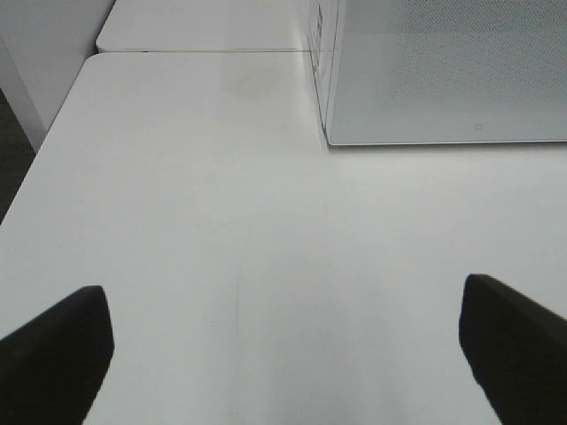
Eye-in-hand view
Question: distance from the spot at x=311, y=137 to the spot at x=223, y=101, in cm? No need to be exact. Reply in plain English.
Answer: The spot at x=311, y=137 and the spot at x=223, y=101 sit about 14cm from each other.

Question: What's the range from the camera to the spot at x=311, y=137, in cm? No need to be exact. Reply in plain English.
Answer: The spot at x=311, y=137 appears at a camera distance of 56cm.

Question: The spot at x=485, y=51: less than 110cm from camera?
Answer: Yes

